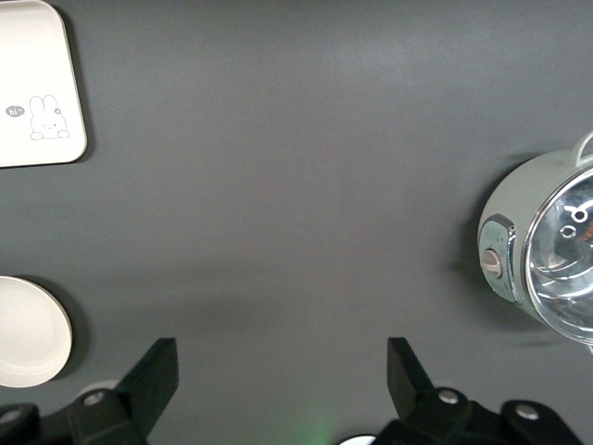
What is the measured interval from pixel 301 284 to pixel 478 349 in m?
0.323

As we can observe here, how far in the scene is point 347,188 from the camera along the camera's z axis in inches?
21.73

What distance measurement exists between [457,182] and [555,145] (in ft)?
0.503

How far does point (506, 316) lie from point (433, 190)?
0.252 m

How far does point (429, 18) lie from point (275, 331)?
20.92 inches

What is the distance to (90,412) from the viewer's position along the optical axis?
10.1 centimetres

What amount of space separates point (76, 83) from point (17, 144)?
133mm

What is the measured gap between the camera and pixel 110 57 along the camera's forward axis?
51.7 centimetres

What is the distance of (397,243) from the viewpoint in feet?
1.868

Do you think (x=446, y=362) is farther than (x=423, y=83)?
Yes

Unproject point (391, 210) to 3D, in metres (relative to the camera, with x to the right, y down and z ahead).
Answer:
(0.144, -0.020, 0.558)

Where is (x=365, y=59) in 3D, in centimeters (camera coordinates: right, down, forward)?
(9.6, -23.6, 51.2)

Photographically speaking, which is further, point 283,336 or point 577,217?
point 283,336

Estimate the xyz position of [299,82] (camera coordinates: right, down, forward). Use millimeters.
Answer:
(1, -205, 520)

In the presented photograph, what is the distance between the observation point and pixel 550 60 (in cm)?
50.9

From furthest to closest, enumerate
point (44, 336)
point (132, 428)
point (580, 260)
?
point (44, 336) → point (580, 260) → point (132, 428)

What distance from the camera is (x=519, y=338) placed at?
1.971ft

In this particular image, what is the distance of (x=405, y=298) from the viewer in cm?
58.8

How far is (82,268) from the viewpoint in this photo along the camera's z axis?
23.08 inches

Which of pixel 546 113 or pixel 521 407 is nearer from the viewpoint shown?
pixel 521 407

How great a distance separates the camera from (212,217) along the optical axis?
0.564m

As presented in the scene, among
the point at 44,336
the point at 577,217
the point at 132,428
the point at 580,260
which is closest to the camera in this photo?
the point at 132,428

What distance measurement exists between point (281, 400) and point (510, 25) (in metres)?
0.690
